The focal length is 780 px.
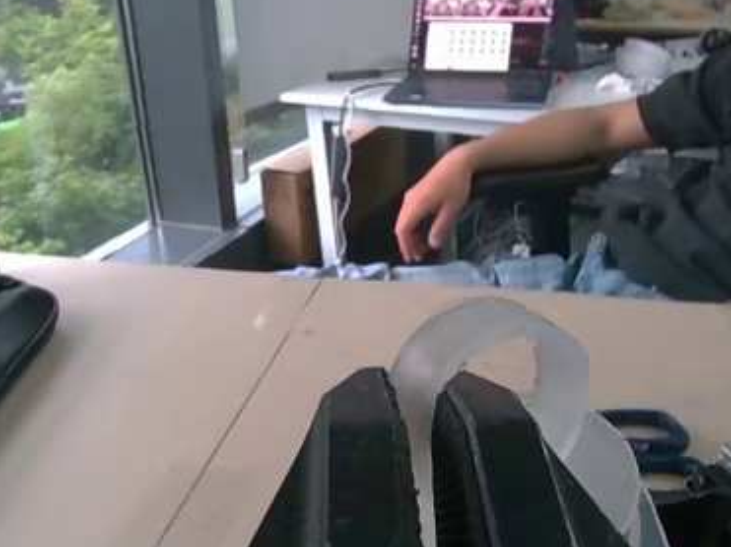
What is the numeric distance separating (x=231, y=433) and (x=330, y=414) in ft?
1.246

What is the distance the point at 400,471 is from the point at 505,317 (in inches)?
1.30

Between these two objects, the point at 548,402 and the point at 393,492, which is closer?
the point at 393,492

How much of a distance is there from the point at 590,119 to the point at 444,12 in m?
0.506

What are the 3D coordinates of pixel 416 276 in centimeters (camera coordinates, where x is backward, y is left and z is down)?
(-98.6, -6.4, 0.7)

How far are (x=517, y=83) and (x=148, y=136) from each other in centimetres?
61.8

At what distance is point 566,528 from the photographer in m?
0.065

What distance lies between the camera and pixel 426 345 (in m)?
0.096

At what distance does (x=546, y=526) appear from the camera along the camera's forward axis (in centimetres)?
6.5

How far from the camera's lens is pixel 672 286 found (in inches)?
36.00

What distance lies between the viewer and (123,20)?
1.274 m

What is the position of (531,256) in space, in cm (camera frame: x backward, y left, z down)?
(-107.4, -22.2, -1.9)

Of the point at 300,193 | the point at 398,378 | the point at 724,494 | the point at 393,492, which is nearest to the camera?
the point at 393,492

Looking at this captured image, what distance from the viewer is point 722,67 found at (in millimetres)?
1003

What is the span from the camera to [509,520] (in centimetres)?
6.5

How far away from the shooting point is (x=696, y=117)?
1.010m

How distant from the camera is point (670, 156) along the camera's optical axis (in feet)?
3.444

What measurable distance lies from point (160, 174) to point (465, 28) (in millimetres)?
608

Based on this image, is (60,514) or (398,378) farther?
(60,514)

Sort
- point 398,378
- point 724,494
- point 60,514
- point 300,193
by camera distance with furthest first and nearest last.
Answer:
point 300,193 → point 60,514 → point 724,494 → point 398,378

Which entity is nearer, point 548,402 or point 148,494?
point 548,402

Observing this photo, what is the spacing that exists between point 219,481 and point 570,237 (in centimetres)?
77.9

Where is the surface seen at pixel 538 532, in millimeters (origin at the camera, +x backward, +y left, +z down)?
(-64, -14, 22)
